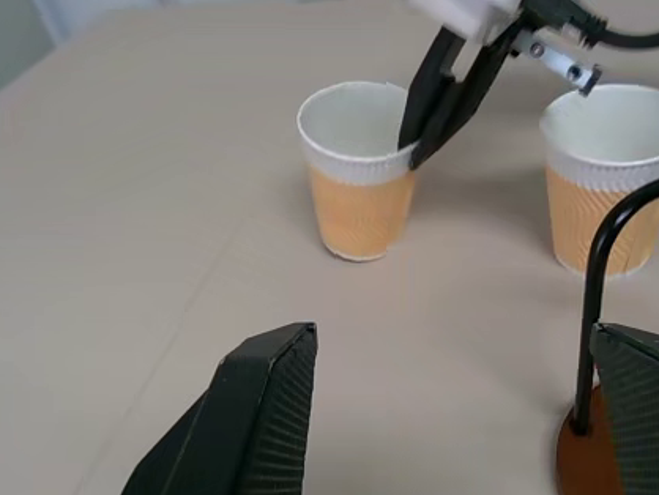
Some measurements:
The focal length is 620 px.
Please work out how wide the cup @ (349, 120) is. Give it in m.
My estimate is 0.06 m.
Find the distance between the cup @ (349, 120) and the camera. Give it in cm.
Looks like 38 cm.
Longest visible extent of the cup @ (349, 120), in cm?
11 cm.
